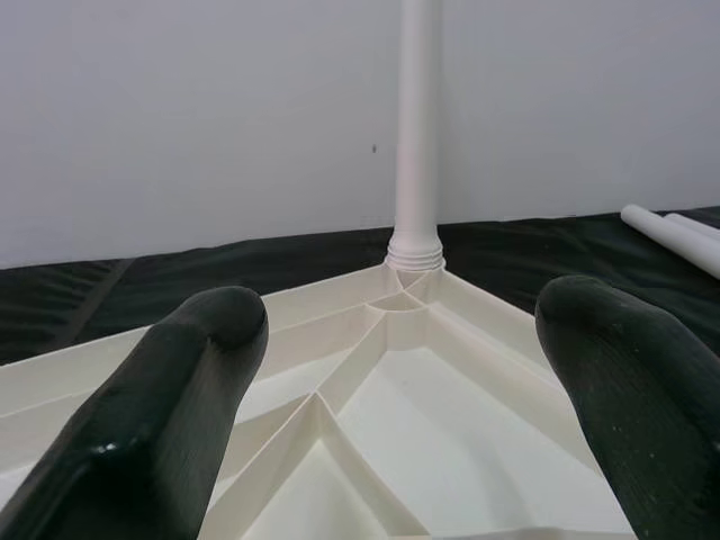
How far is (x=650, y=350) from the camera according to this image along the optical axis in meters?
0.07

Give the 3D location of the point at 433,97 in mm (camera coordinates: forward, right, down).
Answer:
(371, 57, -140)

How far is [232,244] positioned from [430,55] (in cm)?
33.9

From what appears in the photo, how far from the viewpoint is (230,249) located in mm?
562

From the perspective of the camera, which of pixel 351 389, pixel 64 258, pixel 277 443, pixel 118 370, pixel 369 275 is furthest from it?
pixel 64 258

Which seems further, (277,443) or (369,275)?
(369,275)

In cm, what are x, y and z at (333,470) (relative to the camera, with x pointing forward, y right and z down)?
(23.6, -1.5, 10.4)

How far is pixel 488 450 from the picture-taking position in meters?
0.25

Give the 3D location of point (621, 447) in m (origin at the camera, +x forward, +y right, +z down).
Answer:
(0.074, 0.042, 0.029)

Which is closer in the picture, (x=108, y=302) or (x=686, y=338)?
(x=686, y=338)

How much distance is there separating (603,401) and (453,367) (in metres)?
0.25

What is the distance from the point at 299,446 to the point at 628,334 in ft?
0.66

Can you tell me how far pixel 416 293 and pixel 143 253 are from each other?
367mm

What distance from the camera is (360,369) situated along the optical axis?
30.2 cm

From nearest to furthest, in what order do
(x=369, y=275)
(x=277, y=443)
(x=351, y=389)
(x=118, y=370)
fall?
(x=118, y=370) < (x=277, y=443) < (x=351, y=389) < (x=369, y=275)

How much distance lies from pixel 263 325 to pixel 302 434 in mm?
161

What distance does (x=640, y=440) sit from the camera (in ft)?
0.23

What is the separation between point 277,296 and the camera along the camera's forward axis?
0.34 meters

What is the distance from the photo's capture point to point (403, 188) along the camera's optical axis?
399 millimetres

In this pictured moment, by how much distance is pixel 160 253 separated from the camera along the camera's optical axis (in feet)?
1.86

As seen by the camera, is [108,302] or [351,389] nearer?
[351,389]

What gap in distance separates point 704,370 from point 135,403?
0.08 m

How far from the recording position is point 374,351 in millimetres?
322
